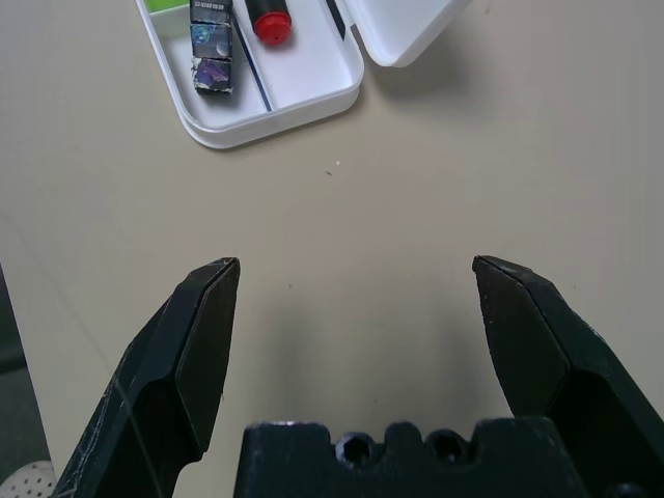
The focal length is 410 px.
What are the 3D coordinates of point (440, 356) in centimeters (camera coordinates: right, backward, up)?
(5.4, -19.1, -5.0)

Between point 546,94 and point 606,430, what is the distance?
0.653 feet

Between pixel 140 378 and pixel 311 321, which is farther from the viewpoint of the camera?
pixel 311 321

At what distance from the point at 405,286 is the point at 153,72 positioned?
160mm

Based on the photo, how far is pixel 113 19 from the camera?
0.651 feet

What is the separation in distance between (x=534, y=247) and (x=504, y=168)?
0.141 feet

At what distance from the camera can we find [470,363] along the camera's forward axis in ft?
0.631

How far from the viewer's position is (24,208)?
180 millimetres

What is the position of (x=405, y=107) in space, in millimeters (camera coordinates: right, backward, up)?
(40, -208, 73)

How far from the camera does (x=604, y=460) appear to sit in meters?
0.074

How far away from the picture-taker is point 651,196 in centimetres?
21.6

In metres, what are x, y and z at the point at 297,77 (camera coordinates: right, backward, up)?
(-0.014, -0.200, 0.084)

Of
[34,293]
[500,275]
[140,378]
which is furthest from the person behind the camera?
[34,293]

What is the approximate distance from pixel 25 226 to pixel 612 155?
29.3cm

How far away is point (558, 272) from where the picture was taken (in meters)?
0.204

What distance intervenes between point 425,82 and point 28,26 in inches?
7.71

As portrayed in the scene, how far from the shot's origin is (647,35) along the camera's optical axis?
9.18 inches

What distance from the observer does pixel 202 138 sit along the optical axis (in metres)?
0.189

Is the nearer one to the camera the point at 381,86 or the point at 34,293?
the point at 34,293

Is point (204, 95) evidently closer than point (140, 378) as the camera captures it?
No

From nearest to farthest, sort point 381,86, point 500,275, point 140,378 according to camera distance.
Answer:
point 140,378 < point 500,275 < point 381,86

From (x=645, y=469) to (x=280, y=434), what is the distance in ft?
0.197

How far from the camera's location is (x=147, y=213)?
186mm
